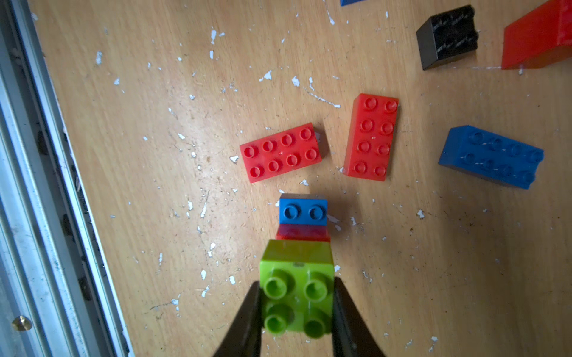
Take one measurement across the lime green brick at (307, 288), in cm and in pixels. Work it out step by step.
Real size ≈ 2.8 cm
Edge pixels: (261, 287), (333, 290)
Size in the image = √((333 − 261)² + (290 − 287)²) = 72 px
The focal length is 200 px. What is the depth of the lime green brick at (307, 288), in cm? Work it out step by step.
Distance from the camera = focal length × real size / size in the image = 200 × 2.8 / 72 = 7.8 cm
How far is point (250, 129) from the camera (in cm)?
18.4
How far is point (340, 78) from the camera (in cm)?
17.7
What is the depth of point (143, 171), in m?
0.193
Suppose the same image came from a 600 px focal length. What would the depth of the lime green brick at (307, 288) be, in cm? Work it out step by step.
Distance from the camera = focal length × real size / size in the image = 600 × 2.8 / 72 = 23.3 cm
